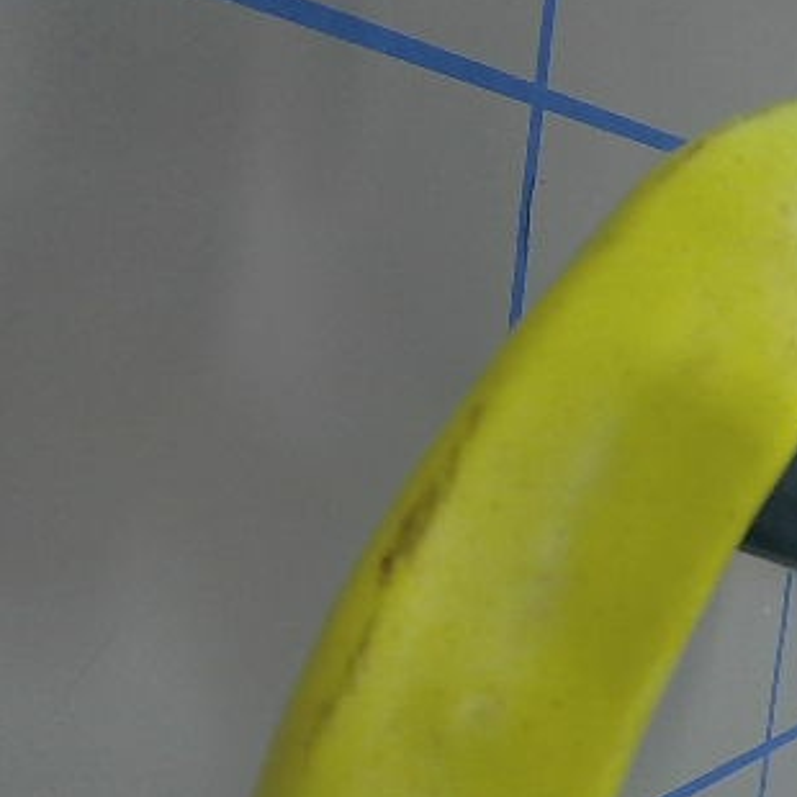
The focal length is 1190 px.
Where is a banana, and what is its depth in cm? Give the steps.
Position in the image: (512, 623)
Opposite edges: (411, 479), (697, 614)
Apparent size = sqrt((697 - 411)**2 + (614 - 479)**2) = 316 px
Real size ~ 3.2 cm
Distance from the camera = focal length * real size / apparent size = 1190 * 3.2 / 316 = 12.1 cm
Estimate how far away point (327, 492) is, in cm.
48.0
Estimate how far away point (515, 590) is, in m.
0.118
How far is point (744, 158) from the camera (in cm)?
14.3
